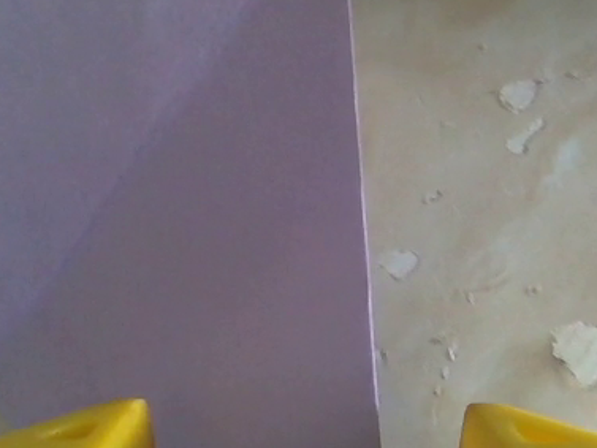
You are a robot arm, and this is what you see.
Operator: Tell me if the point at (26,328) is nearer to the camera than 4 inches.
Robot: No.
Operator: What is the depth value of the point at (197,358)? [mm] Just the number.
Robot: 120
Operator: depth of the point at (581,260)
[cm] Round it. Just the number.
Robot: 13
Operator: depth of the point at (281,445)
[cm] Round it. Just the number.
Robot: 12
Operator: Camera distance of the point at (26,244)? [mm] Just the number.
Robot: 126
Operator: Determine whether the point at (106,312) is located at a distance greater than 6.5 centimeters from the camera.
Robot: Yes.
